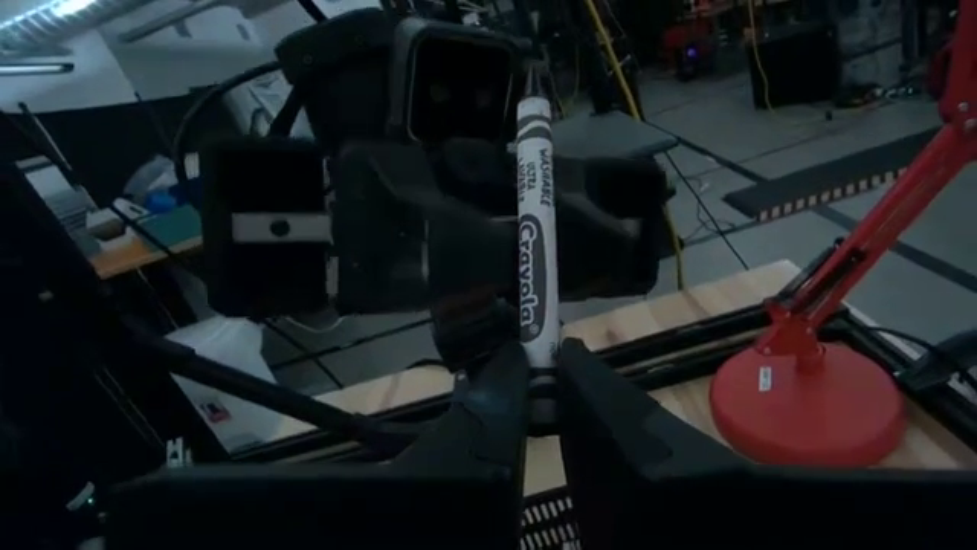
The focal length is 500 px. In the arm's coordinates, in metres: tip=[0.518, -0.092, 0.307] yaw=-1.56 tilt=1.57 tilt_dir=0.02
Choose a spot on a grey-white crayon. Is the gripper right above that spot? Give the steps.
Grey-white crayon: at (528, 229)
Spot straight below the gripper: (541, 360)
Error right in the image ≈ 0.006 m (measured parallel to the ground, though from here the point appears left of the landing spot)
Error up in the image ≈ 0.011 m
Image right, in the arm's axes = (cos(yaw), sin(yaw)) = (cos(-1.56), sin(-1.56)) = (0.011, -1.000)
Image up, in the arm's axes = (-sin(yaw), cos(yaw)) = (1.000, 0.011)
Move = error right × image right + error up × image up = 0.006 × (0.011, -1.000) + 0.011 × (1.000, 0.011) = (0.011, -0.006) m
Target = tip + move = (0.518, -0.092) + (0.011, -0.006) = (0.529, -0.098) m
Length of the move = √(0.011² + (-0.006)²) = 0.013 m
Lined up (within 0.02 m)? 0.013 < 0.02, so yes
